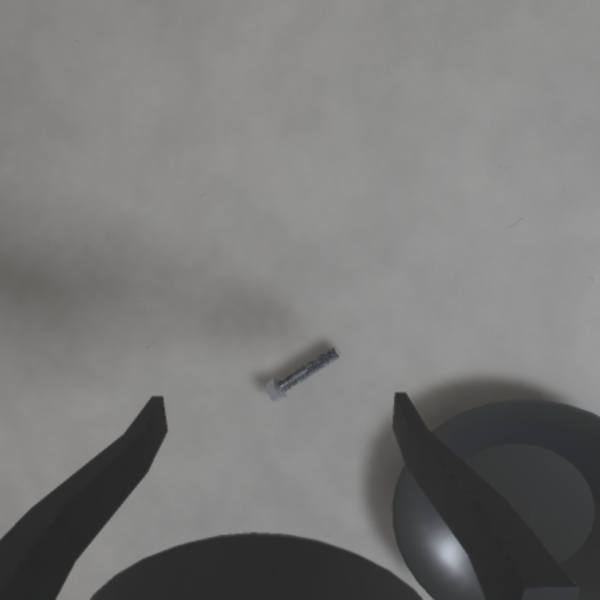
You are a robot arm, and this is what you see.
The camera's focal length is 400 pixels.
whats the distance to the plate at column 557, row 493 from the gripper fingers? Roughly 18.0 cm
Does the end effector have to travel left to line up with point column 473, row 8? Nope
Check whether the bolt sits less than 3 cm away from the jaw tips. Nope
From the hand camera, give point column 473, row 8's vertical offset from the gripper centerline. 18.5 cm up
